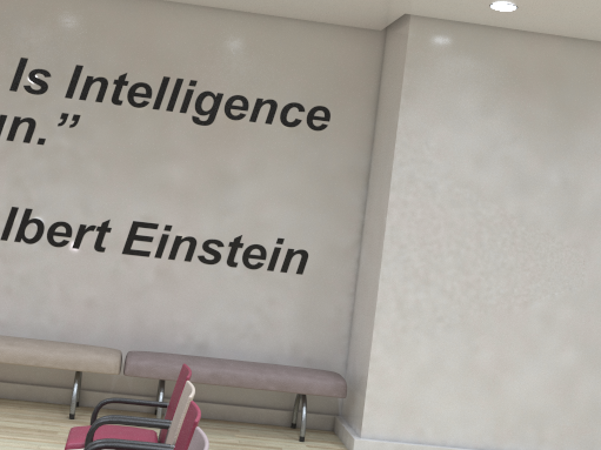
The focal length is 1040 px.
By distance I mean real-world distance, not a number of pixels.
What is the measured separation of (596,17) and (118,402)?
4.36 m

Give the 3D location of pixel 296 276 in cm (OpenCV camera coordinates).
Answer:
(-3, 45, 907)

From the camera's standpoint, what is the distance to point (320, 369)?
9.13 metres

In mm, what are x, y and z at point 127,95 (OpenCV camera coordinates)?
(-1476, -1104, 8817)

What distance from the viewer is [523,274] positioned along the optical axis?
8484 millimetres

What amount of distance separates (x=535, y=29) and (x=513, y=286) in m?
2.05

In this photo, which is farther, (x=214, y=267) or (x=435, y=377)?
(x=214, y=267)

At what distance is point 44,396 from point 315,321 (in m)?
2.39

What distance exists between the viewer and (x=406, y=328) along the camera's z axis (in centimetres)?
836

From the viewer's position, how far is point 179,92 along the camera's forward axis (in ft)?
29.1

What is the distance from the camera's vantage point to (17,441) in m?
7.33

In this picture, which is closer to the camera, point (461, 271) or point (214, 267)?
point (461, 271)

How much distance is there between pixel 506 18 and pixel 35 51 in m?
3.87

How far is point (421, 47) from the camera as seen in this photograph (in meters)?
8.31

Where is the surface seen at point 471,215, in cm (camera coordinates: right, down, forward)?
(136, -8, 841)

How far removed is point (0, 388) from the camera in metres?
8.67

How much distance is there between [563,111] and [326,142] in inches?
78.7

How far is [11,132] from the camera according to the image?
868cm

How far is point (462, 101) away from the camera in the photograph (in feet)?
27.4

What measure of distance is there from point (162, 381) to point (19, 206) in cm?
191
